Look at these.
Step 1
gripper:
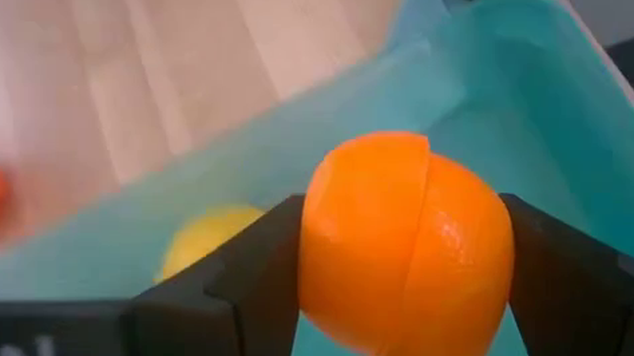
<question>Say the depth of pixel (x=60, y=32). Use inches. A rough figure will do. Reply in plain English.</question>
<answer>The photo places pixel (x=60, y=32) at a depth of 10 inches.</answer>
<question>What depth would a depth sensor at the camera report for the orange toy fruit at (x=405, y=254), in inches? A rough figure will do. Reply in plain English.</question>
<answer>From the lens, the orange toy fruit at (x=405, y=254) is about 3 inches away.</answer>
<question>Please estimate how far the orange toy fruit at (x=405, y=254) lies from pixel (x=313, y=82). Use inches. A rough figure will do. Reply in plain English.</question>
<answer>The distance of the orange toy fruit at (x=405, y=254) from pixel (x=313, y=82) is about 6 inches.</answer>
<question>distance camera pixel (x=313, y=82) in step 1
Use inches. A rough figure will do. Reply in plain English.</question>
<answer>The depth of pixel (x=313, y=82) in step 1 is 8 inches.</answer>
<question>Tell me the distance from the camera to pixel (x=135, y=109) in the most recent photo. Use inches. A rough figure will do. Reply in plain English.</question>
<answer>As far as I can tell, pixel (x=135, y=109) in the most recent photo is 9 inches from the camera.</answer>
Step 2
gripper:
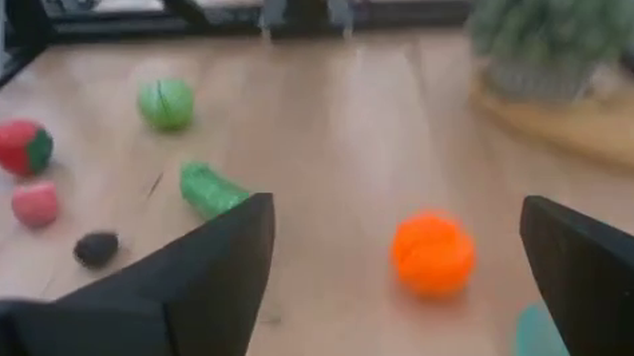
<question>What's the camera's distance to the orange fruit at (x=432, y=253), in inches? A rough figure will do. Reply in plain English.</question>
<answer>The orange fruit at (x=432, y=253) appears at a camera distance of 10 inches.</answer>
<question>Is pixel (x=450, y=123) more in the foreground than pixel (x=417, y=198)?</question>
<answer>No</answer>
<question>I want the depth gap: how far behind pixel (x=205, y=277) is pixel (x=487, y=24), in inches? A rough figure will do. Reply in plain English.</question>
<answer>The difference in camera distance, pixel (x=487, y=24) minus pixel (x=205, y=277), is 11 inches.</answer>
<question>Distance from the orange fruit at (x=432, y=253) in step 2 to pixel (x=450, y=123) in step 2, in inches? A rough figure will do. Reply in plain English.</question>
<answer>Taking depth into account, pixel (x=450, y=123) in step 2 and the orange fruit at (x=432, y=253) in step 2 are 7 inches apart.</answer>
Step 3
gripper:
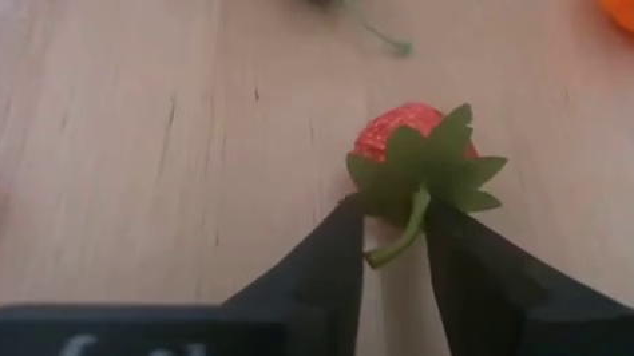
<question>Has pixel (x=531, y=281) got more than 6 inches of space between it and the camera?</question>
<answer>No</answer>
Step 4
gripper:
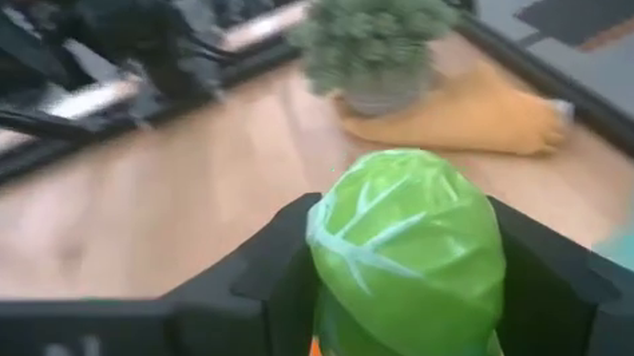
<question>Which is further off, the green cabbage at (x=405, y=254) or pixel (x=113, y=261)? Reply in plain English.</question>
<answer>Comparing the green cabbage at (x=405, y=254) with pixel (x=113, y=261), the object at greater depth is pixel (x=113, y=261).</answer>
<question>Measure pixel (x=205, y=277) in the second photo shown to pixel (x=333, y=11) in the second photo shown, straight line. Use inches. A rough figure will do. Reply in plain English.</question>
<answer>Between pixel (x=205, y=277) in the second photo shown and pixel (x=333, y=11) in the second photo shown, the distance is 21 inches.</answer>
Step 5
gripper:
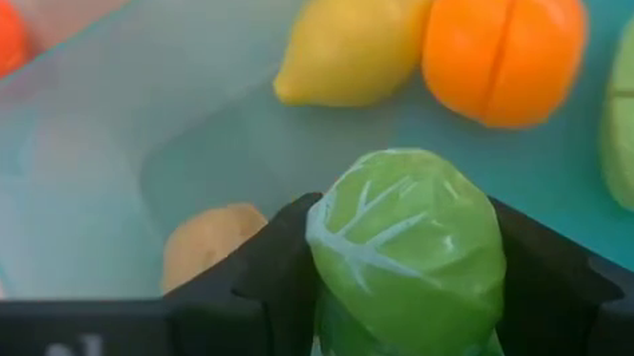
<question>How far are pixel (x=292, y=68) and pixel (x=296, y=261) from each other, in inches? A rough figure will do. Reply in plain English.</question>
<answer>Measured point to point, pixel (x=292, y=68) and pixel (x=296, y=261) are 3 inches apart.</answer>
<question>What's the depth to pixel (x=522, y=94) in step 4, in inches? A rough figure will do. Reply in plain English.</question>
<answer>Pixel (x=522, y=94) in step 4 appears at a camera distance of 14 inches.</answer>
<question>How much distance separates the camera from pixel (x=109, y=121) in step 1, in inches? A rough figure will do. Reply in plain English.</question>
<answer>Along the camera's viewing axis, pixel (x=109, y=121) in step 1 is 9 inches out.</answer>
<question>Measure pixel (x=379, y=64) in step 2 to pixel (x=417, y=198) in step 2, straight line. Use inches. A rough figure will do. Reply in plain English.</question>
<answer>Measured in 3D, the distance from pixel (x=379, y=64) in step 2 to pixel (x=417, y=198) in step 2 is 9 inches.</answer>
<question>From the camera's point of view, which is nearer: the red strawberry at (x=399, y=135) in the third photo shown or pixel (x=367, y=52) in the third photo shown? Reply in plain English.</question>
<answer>The red strawberry at (x=399, y=135) in the third photo shown and pixel (x=367, y=52) in the third photo shown differ in depth, and the closer of them is the red strawberry at (x=399, y=135) in the third photo shown.</answer>
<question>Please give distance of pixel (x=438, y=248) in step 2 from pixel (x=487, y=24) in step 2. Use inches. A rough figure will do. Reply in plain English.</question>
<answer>The distance from pixel (x=438, y=248) in step 2 to pixel (x=487, y=24) in step 2 is 9 inches.</answer>
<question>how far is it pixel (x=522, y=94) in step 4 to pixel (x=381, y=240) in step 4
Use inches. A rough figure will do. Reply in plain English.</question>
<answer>Pixel (x=381, y=240) in step 4 lies at a distance from pixel (x=522, y=94) in step 4 of about 13 inches.</answer>
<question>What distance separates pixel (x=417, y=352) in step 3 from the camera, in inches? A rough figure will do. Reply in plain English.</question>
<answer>As far as I can tell, pixel (x=417, y=352) in step 3 is 4 inches from the camera.</answer>
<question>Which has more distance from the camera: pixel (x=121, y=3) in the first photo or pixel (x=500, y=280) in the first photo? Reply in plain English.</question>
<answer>Comparing how far pixel (x=500, y=280) in the first photo and pixel (x=121, y=3) in the first photo are from the camera, the farther is pixel (x=121, y=3) in the first photo.</answer>
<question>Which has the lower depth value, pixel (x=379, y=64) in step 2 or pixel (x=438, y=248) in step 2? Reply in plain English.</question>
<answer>In the comparison between pixel (x=379, y=64) in step 2 and pixel (x=438, y=248) in step 2, the closer to the camera is pixel (x=438, y=248) in step 2.</answer>
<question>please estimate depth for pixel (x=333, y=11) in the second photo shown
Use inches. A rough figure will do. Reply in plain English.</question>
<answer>In camera coordinates, pixel (x=333, y=11) in the second photo shown has a depth of 22 inches.</answer>
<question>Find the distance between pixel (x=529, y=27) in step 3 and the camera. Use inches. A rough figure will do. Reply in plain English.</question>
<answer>Looking through the camera, pixel (x=529, y=27) in step 3 is about 6 inches away.</answer>
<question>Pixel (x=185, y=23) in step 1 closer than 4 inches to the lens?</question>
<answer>No</answer>
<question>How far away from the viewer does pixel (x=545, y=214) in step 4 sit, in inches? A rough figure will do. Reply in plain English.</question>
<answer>From the lens, pixel (x=545, y=214) in step 4 is about 12 inches away.</answer>
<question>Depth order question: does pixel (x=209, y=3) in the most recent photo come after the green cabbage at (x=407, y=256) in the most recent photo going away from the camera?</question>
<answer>Yes</answer>
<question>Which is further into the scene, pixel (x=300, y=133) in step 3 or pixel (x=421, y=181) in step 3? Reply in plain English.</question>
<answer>When pixel (x=300, y=133) in step 3 and pixel (x=421, y=181) in step 3 are compared by camera distance, the farther is pixel (x=300, y=133) in step 3.</answer>
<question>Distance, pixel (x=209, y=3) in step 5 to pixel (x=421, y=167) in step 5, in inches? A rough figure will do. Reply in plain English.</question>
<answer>Taking depth into account, pixel (x=209, y=3) in step 5 and pixel (x=421, y=167) in step 5 are 6 inches apart.</answer>
